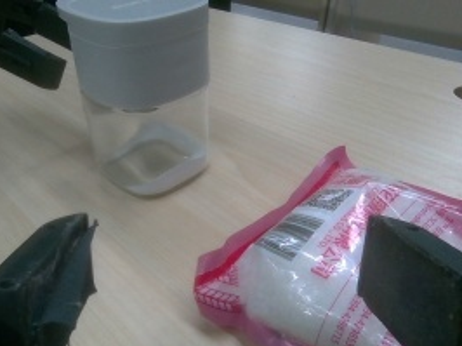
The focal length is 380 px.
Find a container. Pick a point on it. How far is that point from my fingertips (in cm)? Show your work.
Where the fingertips would meet: at (220, 230), depth ~ 11.2 cm
Container: at (138, 39), depth ~ 19.4 cm
Forward = object depth - fingertip depth = 19.4 - 11.2 = 8.2 cm
Right of the fingertips ~ -3.6 cm
Down from the fingertips ~ -9.4 cm
Total distance = sqrt(forward**2 + right**2 + down**2) = sqrt(8.2**2 + (-3.6)**2 + (-9.4)**2) = 13.0 cm
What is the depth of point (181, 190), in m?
0.268
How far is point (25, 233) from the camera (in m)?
0.239
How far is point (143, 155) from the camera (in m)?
0.242
